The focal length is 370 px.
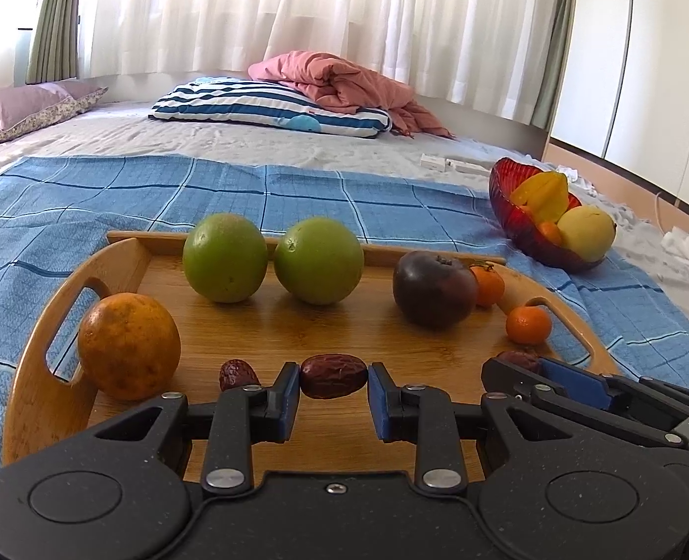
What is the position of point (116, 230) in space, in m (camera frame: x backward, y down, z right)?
(-0.293, -0.046, -0.210)

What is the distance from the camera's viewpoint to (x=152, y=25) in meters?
1.120

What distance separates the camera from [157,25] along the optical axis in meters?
1.123

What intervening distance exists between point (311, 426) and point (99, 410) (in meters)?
0.110

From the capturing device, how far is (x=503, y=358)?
0.182m

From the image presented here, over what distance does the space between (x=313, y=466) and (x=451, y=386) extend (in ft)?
0.333

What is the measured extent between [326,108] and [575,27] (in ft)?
4.341

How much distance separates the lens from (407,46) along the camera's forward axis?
4.374ft

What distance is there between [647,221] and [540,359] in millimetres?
1101

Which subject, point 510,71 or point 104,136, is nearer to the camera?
point 104,136

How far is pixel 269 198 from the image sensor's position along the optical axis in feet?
1.409

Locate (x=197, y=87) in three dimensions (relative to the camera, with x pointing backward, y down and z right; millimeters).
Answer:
(-976, -600, -454)

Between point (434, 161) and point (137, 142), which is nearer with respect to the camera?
point (137, 142)

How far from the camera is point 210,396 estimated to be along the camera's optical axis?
177mm

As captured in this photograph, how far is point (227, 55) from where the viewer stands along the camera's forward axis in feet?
4.134

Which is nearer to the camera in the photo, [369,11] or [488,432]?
[488,432]

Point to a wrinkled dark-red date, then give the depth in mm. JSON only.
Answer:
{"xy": [334, 376], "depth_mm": 149}

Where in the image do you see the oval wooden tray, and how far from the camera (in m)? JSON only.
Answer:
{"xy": [41, 396], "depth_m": 0.121}

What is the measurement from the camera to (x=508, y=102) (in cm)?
152.4
